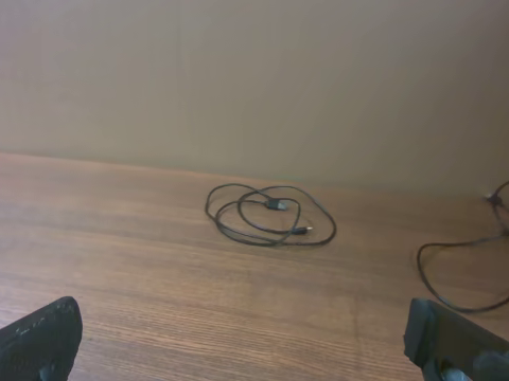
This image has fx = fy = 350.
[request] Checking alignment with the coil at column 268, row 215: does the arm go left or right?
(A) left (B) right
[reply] B
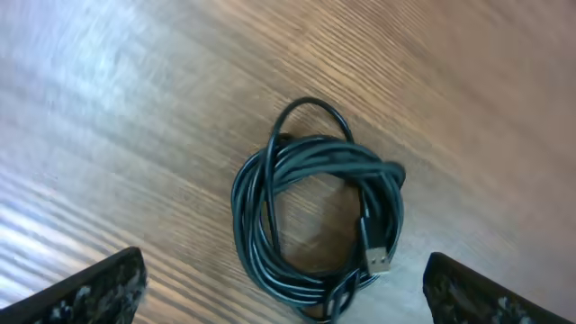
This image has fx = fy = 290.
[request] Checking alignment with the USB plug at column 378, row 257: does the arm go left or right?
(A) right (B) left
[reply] A
